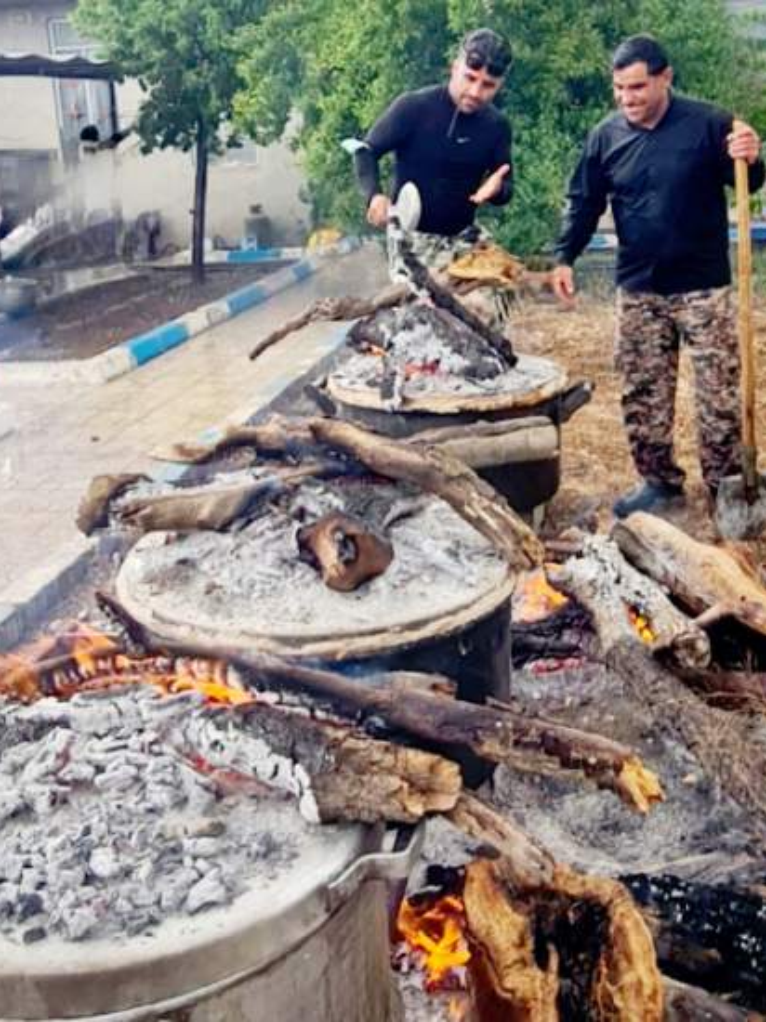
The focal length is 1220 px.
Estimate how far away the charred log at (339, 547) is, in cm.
349.8
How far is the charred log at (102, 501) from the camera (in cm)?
410.5
